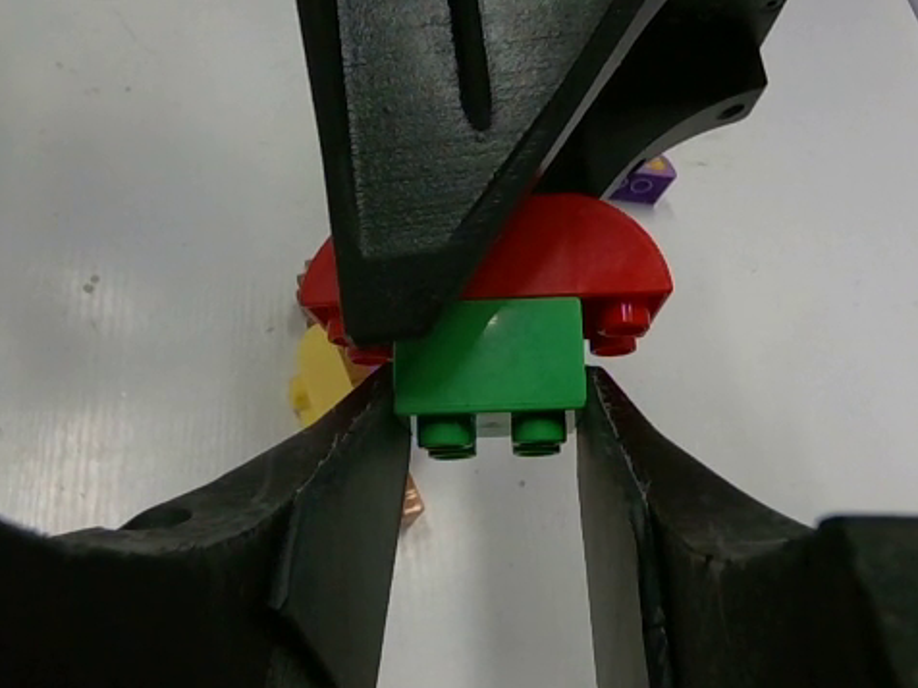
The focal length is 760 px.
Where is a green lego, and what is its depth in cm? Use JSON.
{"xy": [498, 355], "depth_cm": 12.6}
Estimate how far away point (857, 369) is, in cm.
45.6
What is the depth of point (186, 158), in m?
0.396
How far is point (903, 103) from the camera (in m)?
0.593
